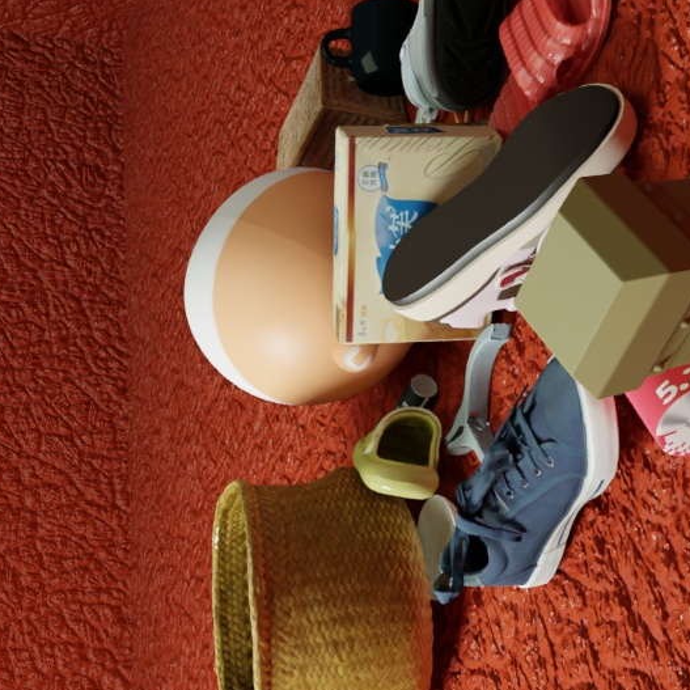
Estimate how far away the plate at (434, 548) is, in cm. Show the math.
Opposite edges: (446, 498), (431, 596)
True span parallel to the image plane ≈ 10.0 cm
Span in pixels = √((446 - 431)² + (596 - 498)²) = 99 px
Focal length ≈ 1200 px
Depth = focal length × true span / span in pixels = 1200 × 10.0 / 99 = 121.2 cm
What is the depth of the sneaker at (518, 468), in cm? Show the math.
Opposite edges: (575, 379), (439, 601)
True span parallel to the image plane ≈ 20.8 cm
Span in pixels = √((575 - 439)² + (601 - 379)²) = 260 px
Depth = focal length × true span / span in pixels = 1200 × 20.8 / 260 = 96.0 cm
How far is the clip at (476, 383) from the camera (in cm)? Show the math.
Opposite edges: (501, 322), (464, 454)
True span parallel to the image plane ≈ 13.2 cm
Span in pixels = √((501 - 464)² + (454 - 322)²) = 137 px
Depth = focal length × true span / span in pixels = 1200 × 13.2 / 137 = 115.6 cm
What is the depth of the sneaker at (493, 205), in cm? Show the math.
Opposite edges: (408, 318), (627, 99)
True span parallel to the image plane ≈ 27.1 cm
Span in pixels = √((627 - 408)² + (318 - 99)²) = 310 px
Depth = focal length × true span / span in pixels = 1200 × 27.1 / 310 = 104.9 cm
